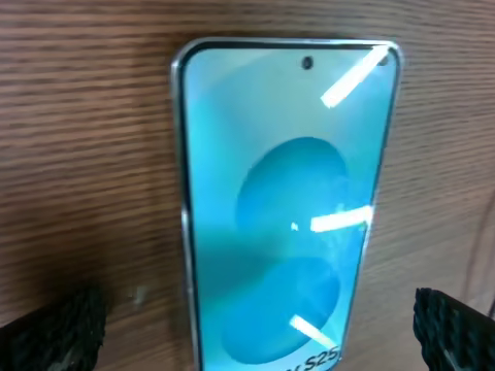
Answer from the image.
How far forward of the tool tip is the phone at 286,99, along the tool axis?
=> Roughly 2.4 centimeters ahead of the tips.
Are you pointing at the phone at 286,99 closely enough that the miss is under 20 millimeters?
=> Nope.
